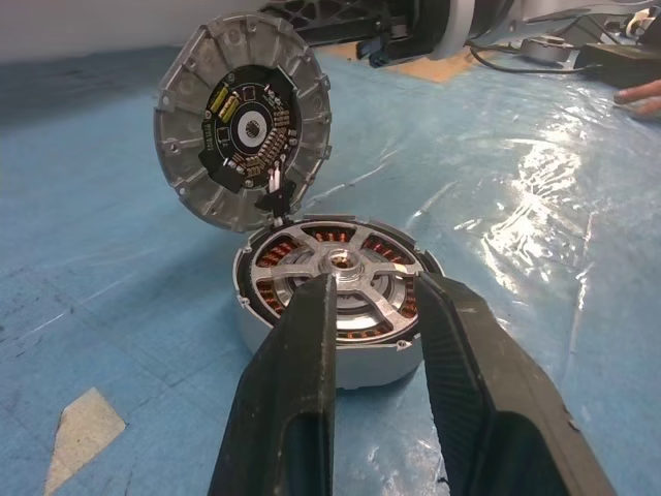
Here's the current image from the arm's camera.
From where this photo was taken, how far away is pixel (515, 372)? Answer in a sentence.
Its depth is about 65 mm.
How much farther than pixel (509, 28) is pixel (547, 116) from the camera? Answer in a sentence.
I'd say 247 mm.
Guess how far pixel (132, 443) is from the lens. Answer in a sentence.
Pixel (132, 443) sits about 143 mm away.
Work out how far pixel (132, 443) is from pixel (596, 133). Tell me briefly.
Somewhere around 528 mm.
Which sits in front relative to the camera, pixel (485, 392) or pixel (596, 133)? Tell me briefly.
Closer: pixel (485, 392)
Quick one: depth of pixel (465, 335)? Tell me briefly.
Around 71 mm.
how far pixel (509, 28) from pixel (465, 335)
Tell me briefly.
About 241 mm.
